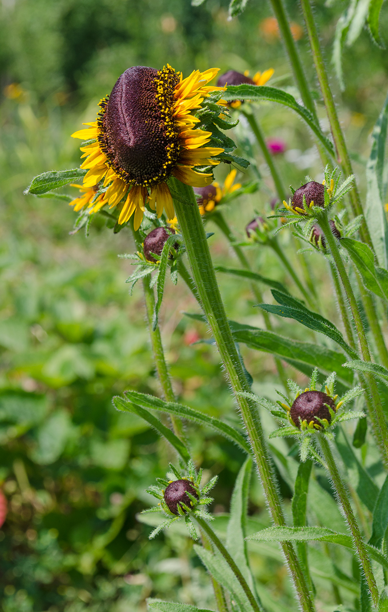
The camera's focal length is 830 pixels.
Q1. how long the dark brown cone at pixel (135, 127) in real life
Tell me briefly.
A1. The length of the dark brown cone at pixel (135, 127) is about 3.3 cm.

